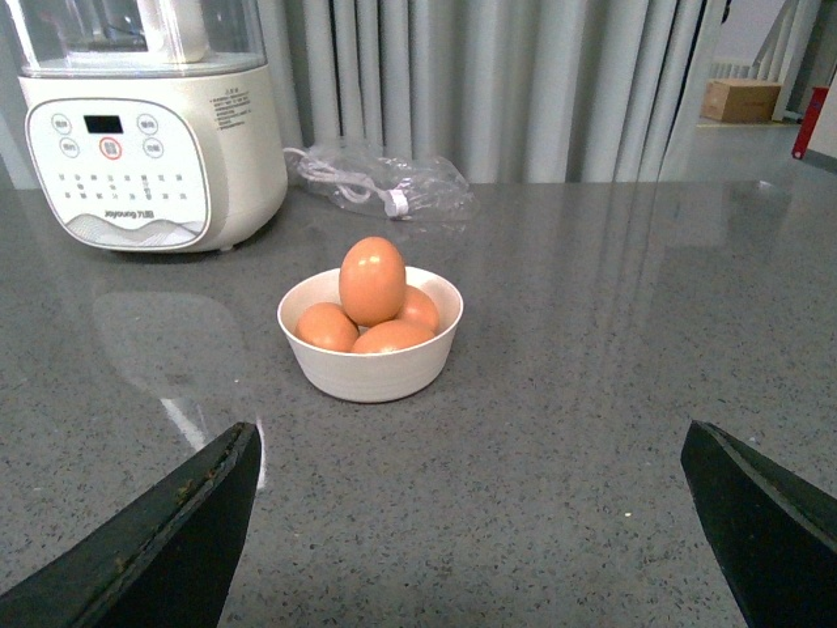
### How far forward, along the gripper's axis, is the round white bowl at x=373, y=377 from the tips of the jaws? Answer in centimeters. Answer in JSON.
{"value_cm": 16.8}

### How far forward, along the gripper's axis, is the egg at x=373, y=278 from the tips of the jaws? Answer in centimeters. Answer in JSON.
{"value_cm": 21.3}

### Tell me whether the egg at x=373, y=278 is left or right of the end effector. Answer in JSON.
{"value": "left"}

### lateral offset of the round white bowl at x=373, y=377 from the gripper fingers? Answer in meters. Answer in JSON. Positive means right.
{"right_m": -0.035}

